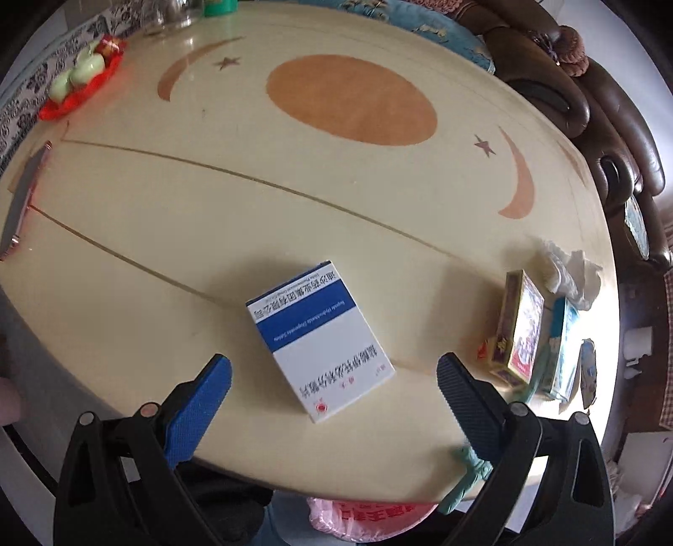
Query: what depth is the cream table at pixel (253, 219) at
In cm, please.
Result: It's 18.7 cm away.
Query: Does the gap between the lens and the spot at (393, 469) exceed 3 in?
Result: yes
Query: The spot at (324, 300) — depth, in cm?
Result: 15.9 cm.
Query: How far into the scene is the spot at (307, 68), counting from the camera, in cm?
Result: Around 24.7 cm.
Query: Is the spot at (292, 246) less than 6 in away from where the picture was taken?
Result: no
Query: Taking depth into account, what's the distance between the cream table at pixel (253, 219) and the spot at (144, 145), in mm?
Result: Close to 162 mm.
